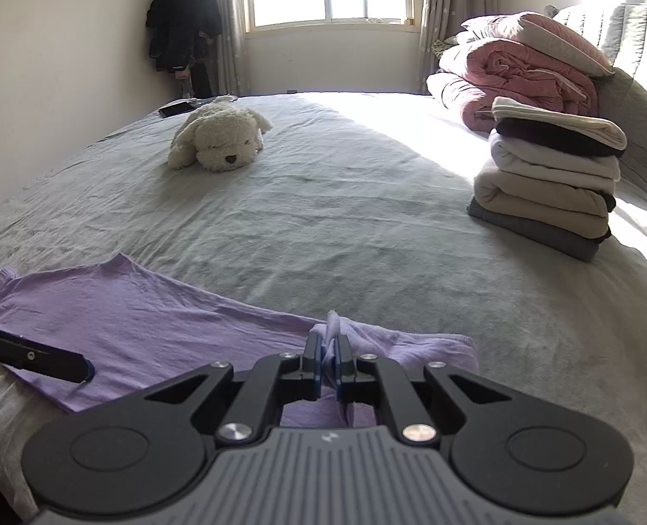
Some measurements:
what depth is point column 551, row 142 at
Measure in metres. approx. 0.274 m
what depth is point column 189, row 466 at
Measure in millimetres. approx. 43 mm
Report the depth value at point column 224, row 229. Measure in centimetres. approx. 37.9 cm
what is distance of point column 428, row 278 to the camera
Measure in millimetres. approx. 288 mm
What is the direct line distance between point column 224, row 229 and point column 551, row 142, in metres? approx. 0.413 m
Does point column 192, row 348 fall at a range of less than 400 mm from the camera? yep
